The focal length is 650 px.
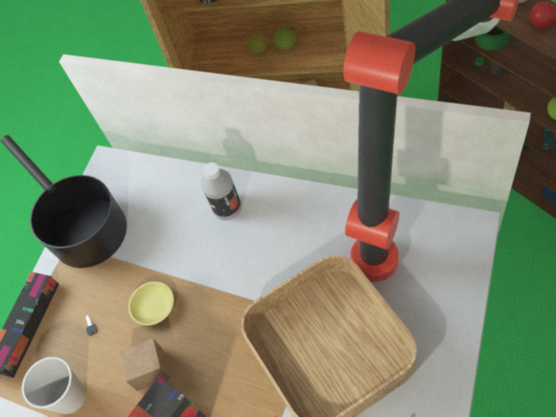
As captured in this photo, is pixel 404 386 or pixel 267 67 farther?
pixel 267 67

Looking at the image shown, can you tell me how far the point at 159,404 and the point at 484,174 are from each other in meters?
0.72

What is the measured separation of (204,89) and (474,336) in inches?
26.83

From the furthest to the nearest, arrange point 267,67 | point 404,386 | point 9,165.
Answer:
point 9,165 → point 267,67 → point 404,386

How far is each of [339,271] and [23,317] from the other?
61.3 centimetres

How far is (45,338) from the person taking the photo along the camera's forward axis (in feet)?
4.18

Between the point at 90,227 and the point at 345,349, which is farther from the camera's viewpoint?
the point at 90,227

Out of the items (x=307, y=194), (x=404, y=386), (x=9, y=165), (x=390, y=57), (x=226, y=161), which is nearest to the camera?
(x=390, y=57)

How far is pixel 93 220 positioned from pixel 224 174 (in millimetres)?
331

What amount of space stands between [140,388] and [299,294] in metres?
0.34

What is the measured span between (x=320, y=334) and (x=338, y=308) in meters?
0.06

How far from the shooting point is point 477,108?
111.8 cm

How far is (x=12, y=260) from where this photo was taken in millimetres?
2462

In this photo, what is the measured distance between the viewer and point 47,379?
1.18 metres

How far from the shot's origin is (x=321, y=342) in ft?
3.87

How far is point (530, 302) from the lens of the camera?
2.07 metres

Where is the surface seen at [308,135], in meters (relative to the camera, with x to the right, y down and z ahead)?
(0.062, -0.146, 1.308)

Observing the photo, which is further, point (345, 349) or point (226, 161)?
point (226, 161)

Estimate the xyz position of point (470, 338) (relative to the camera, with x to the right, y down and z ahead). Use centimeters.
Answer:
(33.9, 22.8, 114.6)

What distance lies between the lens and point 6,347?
1.23m

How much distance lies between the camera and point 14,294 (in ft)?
7.82

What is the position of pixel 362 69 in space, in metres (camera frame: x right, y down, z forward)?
(0.108, -0.178, 0.838)

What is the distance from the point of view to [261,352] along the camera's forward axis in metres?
1.19
